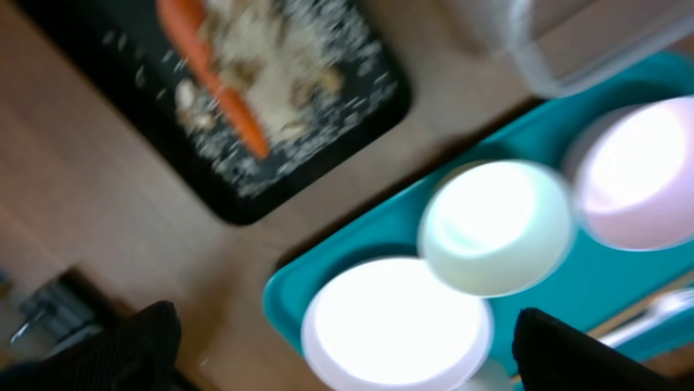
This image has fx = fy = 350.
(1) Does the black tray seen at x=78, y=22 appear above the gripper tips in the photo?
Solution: Yes.
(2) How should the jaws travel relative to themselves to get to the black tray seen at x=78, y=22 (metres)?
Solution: Left 0.202 m, then up 0.074 m, then forward 0.221 m.
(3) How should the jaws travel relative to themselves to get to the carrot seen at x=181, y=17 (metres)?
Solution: Left 0.113 m, then up 0.076 m, then forward 0.195 m.
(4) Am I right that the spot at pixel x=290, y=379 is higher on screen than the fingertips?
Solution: No.
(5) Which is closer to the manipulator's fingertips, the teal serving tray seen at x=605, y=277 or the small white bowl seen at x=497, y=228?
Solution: The small white bowl.
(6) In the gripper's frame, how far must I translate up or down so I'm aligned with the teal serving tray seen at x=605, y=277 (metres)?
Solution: Down 0.153 m.
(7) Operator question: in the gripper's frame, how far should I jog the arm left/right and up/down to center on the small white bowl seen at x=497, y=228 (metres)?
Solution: Right 0.137 m, then down 0.096 m.
